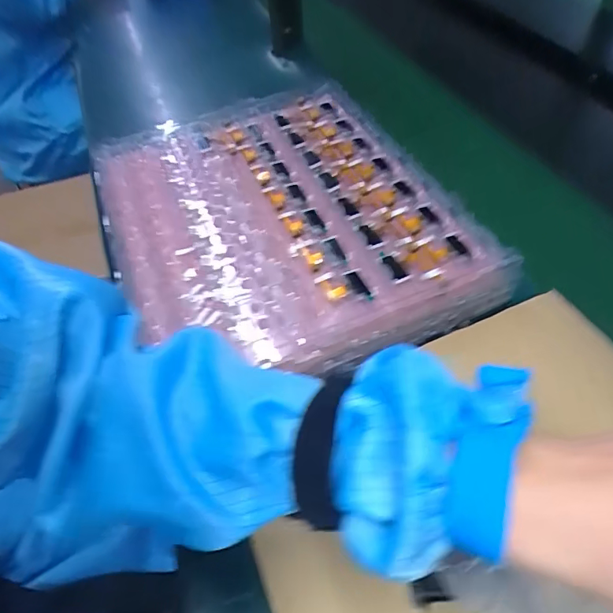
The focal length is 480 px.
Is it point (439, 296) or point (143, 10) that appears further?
point (143, 10)

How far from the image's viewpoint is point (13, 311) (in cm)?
25.0

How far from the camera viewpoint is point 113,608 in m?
0.412

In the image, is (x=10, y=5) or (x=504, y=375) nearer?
(x=504, y=375)

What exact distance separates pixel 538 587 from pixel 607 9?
1.177 m

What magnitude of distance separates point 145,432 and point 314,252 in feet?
0.855

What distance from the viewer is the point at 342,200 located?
478 millimetres

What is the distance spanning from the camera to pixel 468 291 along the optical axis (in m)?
0.383

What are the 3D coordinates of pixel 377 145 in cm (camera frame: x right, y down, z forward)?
(7.9, -18.0, 53.8)

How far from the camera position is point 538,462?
0.570 ft

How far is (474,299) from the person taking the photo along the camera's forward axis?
15.15 inches

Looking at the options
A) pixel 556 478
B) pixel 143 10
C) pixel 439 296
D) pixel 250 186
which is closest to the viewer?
pixel 556 478

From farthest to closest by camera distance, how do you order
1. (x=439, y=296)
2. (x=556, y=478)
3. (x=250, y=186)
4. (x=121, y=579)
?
(x=250, y=186), (x=121, y=579), (x=439, y=296), (x=556, y=478)

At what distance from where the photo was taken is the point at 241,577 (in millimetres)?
302

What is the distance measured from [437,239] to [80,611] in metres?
0.432

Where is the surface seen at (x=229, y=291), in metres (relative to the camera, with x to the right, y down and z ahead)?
(-0.065, -0.012, 0.410)

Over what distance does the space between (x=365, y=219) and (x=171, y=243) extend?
0.603ft

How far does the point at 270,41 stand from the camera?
0.938 m

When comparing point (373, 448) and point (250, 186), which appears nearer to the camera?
point (373, 448)

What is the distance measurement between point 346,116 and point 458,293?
1.021 feet

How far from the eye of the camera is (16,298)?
25.3 cm

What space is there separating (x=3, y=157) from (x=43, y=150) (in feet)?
0.399

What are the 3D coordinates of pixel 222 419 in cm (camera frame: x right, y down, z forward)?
(-3.6, 4.8, 20.6)
